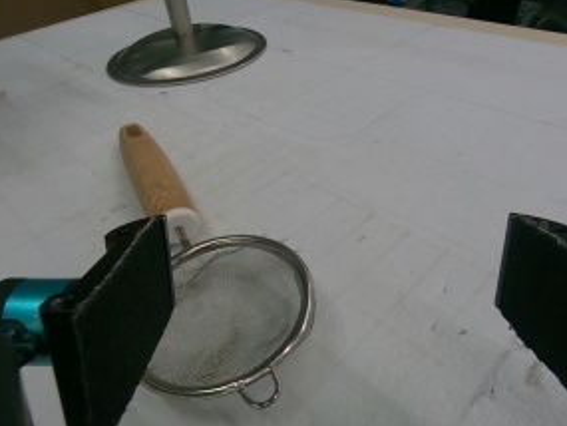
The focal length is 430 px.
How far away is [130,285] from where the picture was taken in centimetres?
8.0

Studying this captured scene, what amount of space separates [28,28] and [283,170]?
1.831m

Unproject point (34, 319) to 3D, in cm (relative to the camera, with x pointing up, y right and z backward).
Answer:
(-1.8, -4.1, -7.2)

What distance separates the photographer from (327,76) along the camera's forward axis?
0.341 meters

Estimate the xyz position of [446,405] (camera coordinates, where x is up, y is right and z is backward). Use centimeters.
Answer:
(-6.1, 5.1, -13.4)

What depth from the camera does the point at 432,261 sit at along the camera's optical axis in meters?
0.180

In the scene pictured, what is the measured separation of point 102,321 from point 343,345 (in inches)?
4.06

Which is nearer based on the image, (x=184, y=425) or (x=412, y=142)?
(x=184, y=425)

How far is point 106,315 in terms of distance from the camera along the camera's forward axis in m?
0.071

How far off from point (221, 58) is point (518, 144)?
0.821ft

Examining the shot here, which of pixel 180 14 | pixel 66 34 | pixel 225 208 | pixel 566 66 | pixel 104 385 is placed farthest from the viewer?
pixel 66 34

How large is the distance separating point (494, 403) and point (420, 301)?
0.044 metres

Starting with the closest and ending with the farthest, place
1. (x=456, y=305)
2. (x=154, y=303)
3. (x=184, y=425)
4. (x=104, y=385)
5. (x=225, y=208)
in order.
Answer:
(x=104, y=385), (x=154, y=303), (x=184, y=425), (x=456, y=305), (x=225, y=208)

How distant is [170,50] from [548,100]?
1.012 feet

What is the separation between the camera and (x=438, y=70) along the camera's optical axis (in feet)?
1.080

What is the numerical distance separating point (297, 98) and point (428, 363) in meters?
0.219

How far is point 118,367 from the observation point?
0.073m

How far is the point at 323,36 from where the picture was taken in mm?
414

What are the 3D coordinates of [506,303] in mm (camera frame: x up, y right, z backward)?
(-20, 50, -95)

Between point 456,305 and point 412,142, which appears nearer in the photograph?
point 456,305

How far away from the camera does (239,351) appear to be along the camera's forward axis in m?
0.156

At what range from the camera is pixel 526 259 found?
3.46 inches

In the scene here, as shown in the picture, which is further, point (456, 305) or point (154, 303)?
point (456, 305)
